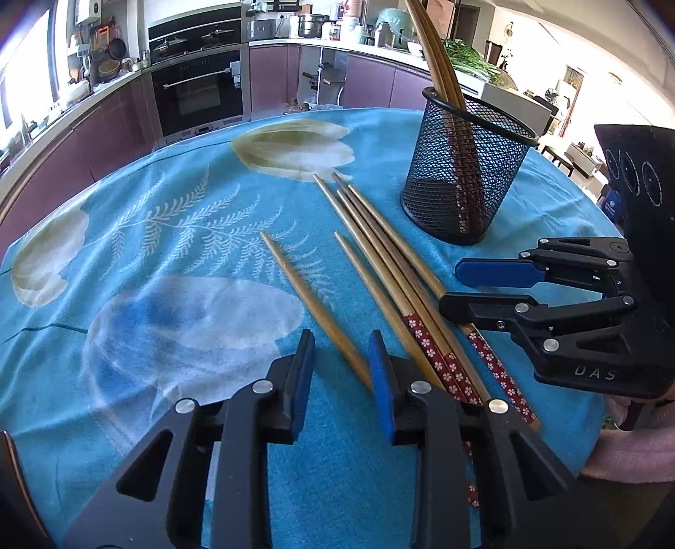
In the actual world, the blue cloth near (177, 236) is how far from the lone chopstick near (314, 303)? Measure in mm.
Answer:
111 millimetres
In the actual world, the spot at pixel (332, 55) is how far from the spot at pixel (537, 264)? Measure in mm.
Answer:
1690 millimetres
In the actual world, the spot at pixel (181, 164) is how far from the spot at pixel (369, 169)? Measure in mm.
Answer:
177 millimetres
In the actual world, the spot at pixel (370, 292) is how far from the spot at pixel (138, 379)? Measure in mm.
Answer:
140 millimetres
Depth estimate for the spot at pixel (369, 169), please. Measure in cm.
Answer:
22.6 centimetres
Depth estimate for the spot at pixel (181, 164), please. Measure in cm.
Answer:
19.3 centimetres
